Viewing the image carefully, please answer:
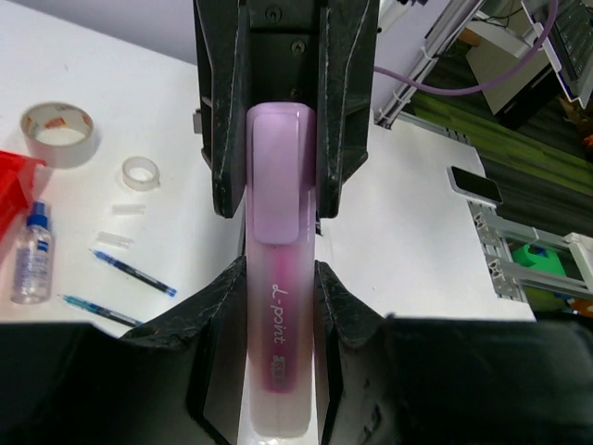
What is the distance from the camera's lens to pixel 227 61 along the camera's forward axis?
0.122m

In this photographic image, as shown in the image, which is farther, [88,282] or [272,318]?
[88,282]

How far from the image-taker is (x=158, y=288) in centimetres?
47.1

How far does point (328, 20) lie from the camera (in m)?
0.129

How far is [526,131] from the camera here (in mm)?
3372

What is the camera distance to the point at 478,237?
78.7cm

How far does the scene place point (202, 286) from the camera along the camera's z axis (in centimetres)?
49.5

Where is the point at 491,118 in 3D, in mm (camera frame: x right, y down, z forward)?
(1740, -960, 3219)

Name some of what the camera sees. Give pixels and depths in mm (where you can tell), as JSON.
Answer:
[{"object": "blue-capped glue tube", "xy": [31, 264], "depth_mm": 404}, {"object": "small clear tape roll", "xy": [140, 171]}, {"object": "large tape roll", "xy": [57, 133], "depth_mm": 534}, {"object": "pink highlighter", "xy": [280, 315], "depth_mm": 127}, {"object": "pale purple cap", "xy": [283, 171], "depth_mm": 118}]

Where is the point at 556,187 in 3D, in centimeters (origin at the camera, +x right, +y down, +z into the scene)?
(216.4, -31.7, 299.7)

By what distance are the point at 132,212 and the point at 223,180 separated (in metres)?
0.460

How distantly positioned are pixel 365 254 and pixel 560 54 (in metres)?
0.422

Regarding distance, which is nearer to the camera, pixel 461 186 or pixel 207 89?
pixel 207 89

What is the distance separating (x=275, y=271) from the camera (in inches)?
4.89

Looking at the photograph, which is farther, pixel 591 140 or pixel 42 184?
pixel 591 140

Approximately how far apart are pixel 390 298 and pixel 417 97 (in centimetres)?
267.6

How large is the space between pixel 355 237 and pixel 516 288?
373mm

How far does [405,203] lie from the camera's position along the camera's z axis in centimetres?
75.4
